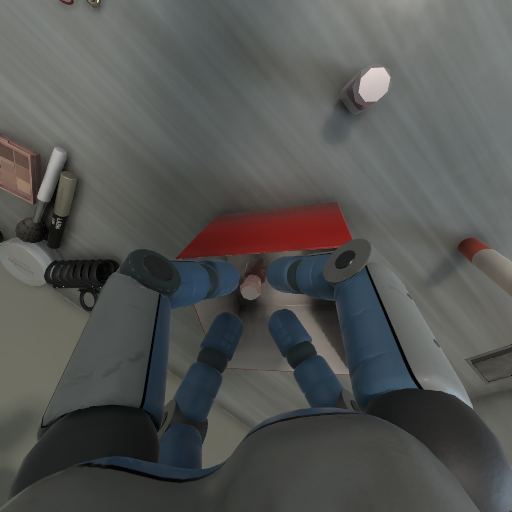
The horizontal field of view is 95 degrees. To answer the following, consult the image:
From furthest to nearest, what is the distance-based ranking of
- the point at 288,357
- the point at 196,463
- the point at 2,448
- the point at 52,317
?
the point at 52,317 > the point at 2,448 > the point at 288,357 > the point at 196,463

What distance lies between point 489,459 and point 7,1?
39.1 cm

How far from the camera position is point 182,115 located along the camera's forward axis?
0.724ft

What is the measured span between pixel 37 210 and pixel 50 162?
72 mm

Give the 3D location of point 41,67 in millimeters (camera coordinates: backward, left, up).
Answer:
(-223, 204, 179)

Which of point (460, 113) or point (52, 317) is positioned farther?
point (52, 317)

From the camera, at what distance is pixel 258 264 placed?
10.40 inches

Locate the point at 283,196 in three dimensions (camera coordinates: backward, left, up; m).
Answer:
(-0.240, -0.028, 0.061)

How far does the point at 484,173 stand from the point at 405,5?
0.14 metres

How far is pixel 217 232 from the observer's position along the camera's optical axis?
21.4 cm

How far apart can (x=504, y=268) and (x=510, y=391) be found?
0.25 meters

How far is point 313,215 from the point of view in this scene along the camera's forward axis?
0.686ft

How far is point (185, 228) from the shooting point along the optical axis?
0.28 meters

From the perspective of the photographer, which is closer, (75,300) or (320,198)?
(320,198)

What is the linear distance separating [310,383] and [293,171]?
18.1 cm

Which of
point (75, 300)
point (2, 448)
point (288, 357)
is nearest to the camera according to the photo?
point (288, 357)

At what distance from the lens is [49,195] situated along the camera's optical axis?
0.28 metres

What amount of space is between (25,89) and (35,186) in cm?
10.1

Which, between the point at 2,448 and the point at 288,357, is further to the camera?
the point at 2,448

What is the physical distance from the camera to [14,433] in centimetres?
27.1

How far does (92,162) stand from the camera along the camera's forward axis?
0.26 meters

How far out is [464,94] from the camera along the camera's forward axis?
17.8 cm

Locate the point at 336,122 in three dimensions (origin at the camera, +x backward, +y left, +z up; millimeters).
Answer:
(-201, -69, 115)
